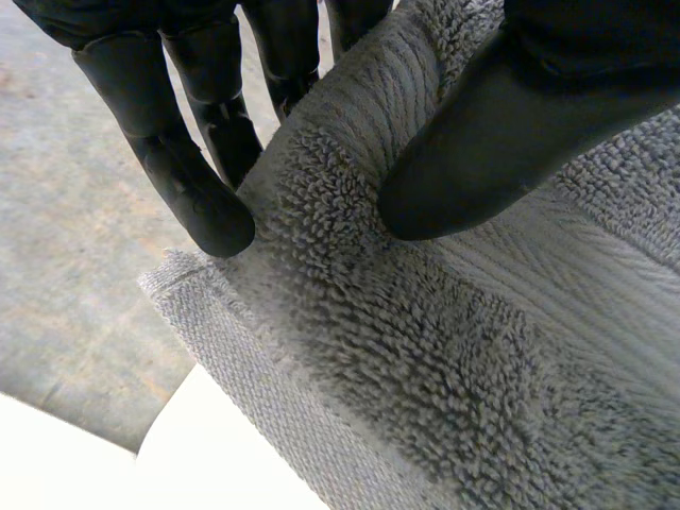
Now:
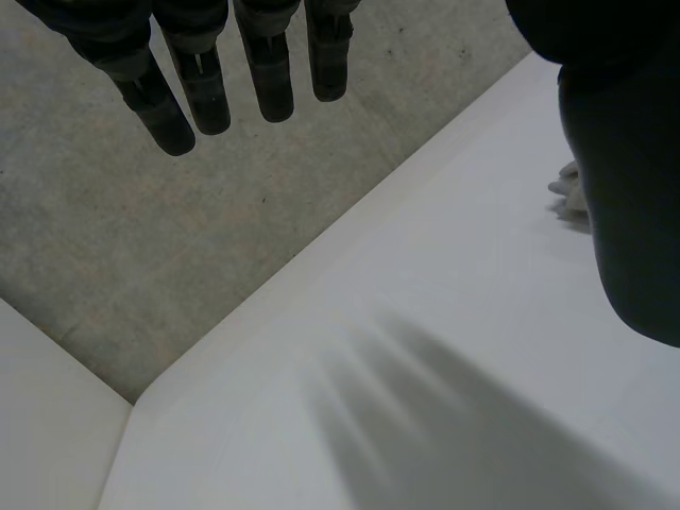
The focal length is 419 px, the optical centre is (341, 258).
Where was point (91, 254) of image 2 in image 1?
[57, 306]
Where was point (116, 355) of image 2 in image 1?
[107, 406]
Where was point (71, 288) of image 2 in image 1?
[42, 347]
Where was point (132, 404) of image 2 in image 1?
[135, 452]
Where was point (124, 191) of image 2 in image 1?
[79, 233]
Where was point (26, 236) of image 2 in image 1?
out of view
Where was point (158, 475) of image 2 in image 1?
out of view
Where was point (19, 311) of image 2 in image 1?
out of view
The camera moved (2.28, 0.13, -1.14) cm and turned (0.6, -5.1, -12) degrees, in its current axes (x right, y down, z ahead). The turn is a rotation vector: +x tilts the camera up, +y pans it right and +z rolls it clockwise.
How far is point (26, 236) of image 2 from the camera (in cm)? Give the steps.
In image 1: out of view, so can't triangulate
Depth ≈ 55.9 cm
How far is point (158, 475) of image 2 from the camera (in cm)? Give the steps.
In image 1: out of view, so can't triangulate
Depth ≈ 38.7 cm
